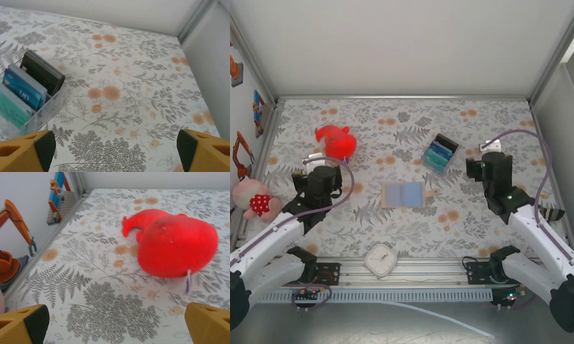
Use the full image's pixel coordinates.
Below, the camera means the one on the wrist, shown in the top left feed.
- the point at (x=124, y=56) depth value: 41.8cm
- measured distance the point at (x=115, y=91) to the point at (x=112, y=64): 8.8cm
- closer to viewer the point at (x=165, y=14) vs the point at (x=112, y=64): the point at (x=112, y=64)
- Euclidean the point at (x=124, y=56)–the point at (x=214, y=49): 33.3cm
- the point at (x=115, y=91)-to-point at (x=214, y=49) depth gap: 15.2cm
